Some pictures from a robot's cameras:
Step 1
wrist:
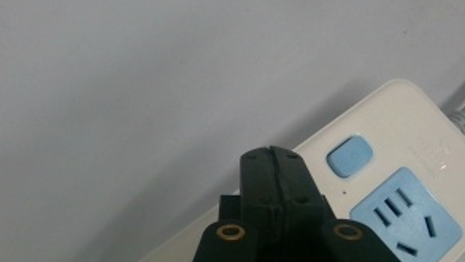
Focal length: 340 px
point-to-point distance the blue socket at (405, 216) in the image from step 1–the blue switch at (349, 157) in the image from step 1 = 30 mm
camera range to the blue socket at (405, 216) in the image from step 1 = 130 mm
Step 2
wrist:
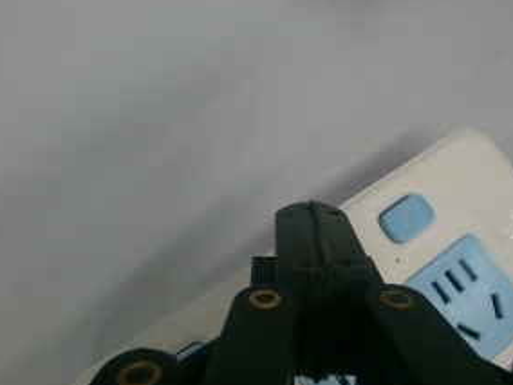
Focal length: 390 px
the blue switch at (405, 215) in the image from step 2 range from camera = 130 mm
